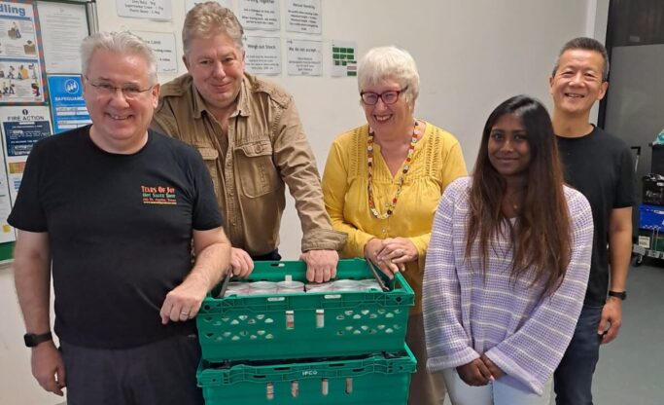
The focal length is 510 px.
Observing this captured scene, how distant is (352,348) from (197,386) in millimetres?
387

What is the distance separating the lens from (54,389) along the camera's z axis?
129cm

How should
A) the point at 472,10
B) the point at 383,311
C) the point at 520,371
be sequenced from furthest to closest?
1. the point at 472,10
2. the point at 520,371
3. the point at 383,311

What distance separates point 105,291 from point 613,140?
5.17ft

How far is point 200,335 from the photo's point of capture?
1133 mm

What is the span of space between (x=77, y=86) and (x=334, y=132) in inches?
60.4

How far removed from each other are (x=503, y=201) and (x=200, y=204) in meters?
0.85

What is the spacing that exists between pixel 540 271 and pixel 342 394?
639 mm

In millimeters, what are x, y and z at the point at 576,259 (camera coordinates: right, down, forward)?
(683, 158, 1413)

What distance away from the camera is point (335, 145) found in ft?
5.81

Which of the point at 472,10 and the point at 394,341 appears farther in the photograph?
the point at 472,10

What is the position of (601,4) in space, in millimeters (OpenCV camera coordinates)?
(2614, -1920, 4922)

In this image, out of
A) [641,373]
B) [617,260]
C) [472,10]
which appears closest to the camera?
[617,260]

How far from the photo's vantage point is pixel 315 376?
1.15 meters

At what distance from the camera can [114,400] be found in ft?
4.06

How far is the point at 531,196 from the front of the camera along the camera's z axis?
4.62 ft

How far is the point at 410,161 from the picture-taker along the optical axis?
1686 millimetres

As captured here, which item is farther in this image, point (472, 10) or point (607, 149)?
point (472, 10)

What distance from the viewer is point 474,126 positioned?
13.6 feet

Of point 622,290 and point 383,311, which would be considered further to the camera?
point 622,290

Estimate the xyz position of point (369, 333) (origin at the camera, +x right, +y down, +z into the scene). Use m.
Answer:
(0.09, 0.30, 1.15)

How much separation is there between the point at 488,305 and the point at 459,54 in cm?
290

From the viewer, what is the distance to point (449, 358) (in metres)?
1.45
